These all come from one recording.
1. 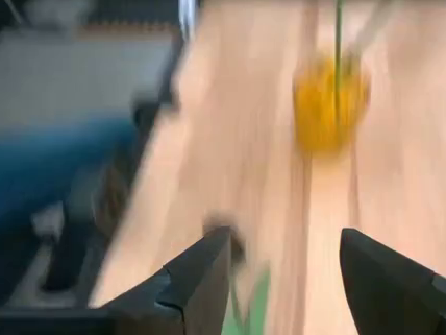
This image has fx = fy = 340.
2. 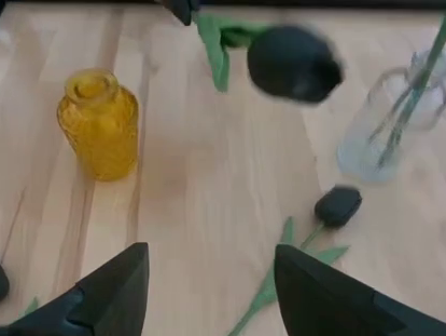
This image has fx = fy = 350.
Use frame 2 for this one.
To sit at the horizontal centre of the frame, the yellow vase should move right.
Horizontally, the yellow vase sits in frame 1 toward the right.
